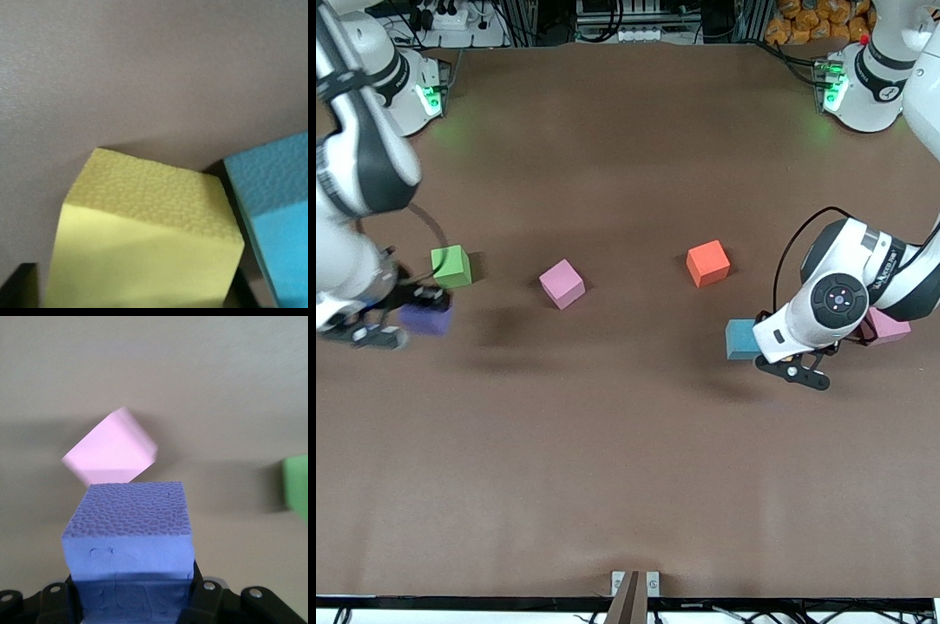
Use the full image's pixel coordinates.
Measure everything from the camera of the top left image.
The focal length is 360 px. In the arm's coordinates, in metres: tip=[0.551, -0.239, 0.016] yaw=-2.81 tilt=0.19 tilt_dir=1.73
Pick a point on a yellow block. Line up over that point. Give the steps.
Yellow block: pixel (136, 278)
Where the gripper would land: (130, 288)
Error right in the image ≈ 0.007 m
Error up in the image ≈ 0.033 m
Image right, in the arm's axes = (cos(yaw), sin(yaw)) = (cos(-2.81), sin(-2.81)) = (-0.946, -0.326)
Image up, in the arm's axes = (-sin(yaw), cos(yaw)) = (0.326, -0.946)
Move = error right × image right + error up × image up = 0.007 × (-0.946, -0.326) + 0.033 × (0.326, -0.946) = (0.004, -0.034) m
New position = tip + move = (0.551, -0.239) + (0.004, -0.034) = (0.555, -0.273) m
Length of the move = √(0.004² + (-0.034)²) = 0.034 m
Lined up before the move (within 0.02 m)? 0.034 ≥ 0.02, so no
